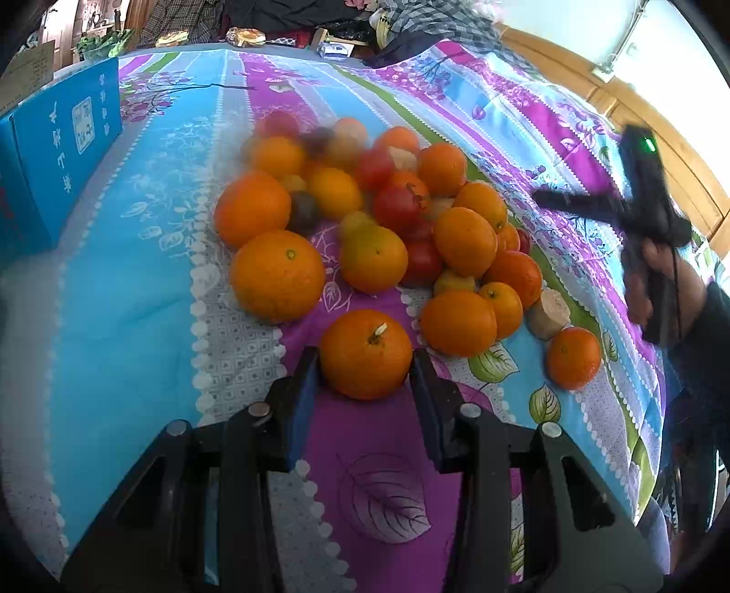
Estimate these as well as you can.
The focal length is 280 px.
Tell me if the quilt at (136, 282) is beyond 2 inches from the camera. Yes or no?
yes
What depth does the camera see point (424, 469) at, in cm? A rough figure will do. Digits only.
10
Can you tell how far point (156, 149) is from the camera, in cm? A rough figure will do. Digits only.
16
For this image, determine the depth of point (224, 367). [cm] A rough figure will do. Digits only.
10
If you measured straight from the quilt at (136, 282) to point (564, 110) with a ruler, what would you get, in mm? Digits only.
811
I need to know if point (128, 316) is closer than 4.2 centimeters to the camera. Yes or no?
no
